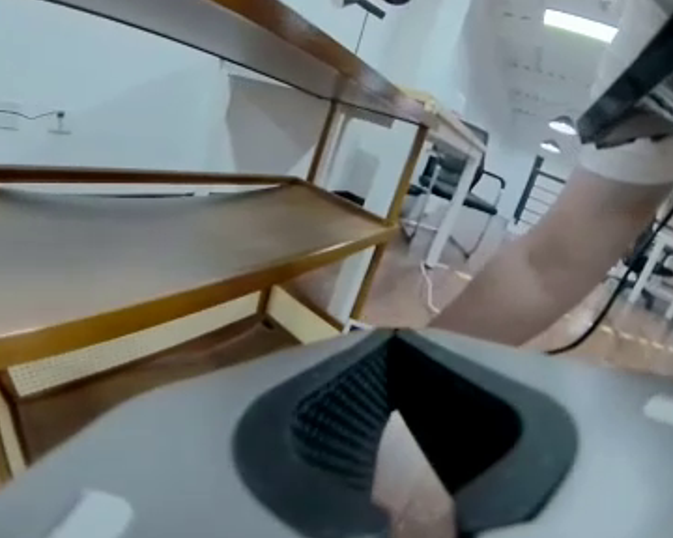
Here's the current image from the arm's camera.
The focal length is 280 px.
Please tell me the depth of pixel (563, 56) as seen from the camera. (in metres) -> 2.411
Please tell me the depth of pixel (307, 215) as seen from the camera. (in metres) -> 0.434
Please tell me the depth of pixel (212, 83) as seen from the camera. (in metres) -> 0.929
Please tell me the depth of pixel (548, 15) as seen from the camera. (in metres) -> 1.327
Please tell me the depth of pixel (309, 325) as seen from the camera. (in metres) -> 0.698
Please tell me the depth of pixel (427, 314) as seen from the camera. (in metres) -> 1.090
